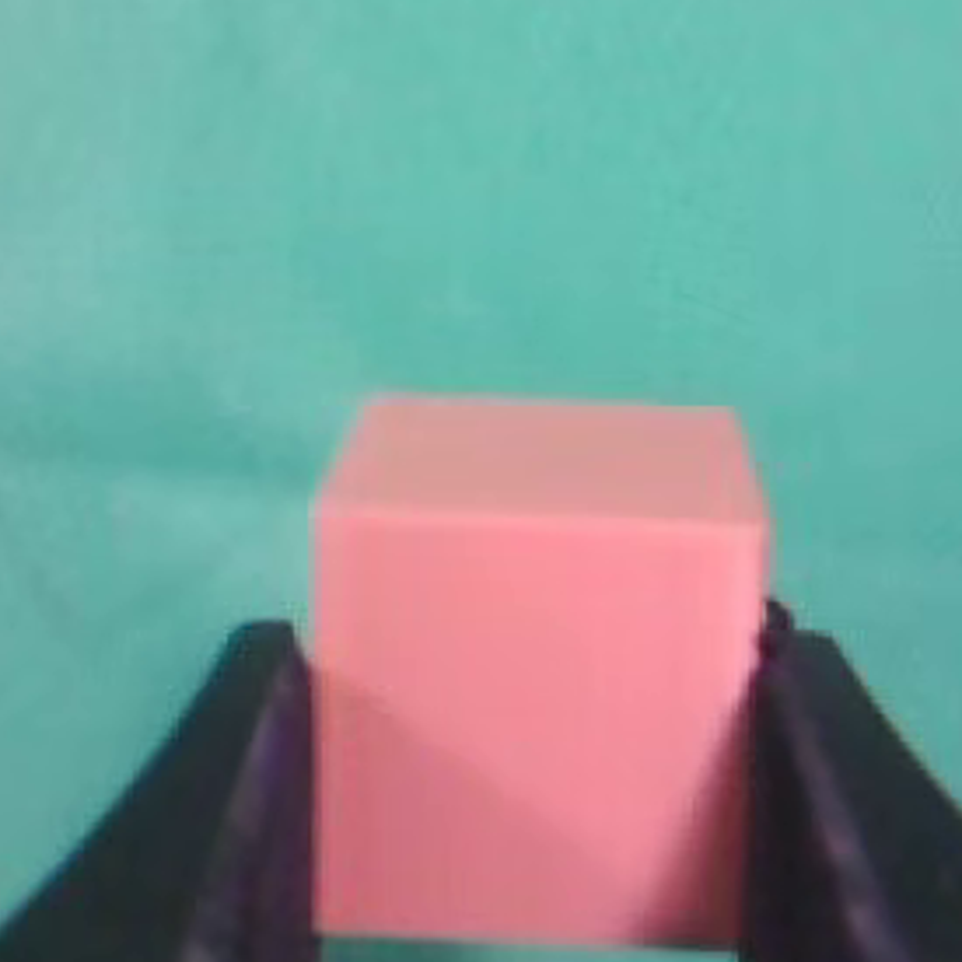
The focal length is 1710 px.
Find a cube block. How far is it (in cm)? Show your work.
Pixel: (536, 568)
Opposite edges: (313, 664), (750, 680)
Apparent size = √((750 - 313)² + (680 - 664)²) = 437 px
Actual size ≈ 3.0 cm
Distance from the camera = focal length × actual size / apparent size = 1710 × 3.0 / 437 = 11.7 cm
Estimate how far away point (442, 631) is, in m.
0.117
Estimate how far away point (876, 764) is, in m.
0.101
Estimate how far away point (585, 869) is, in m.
0.117
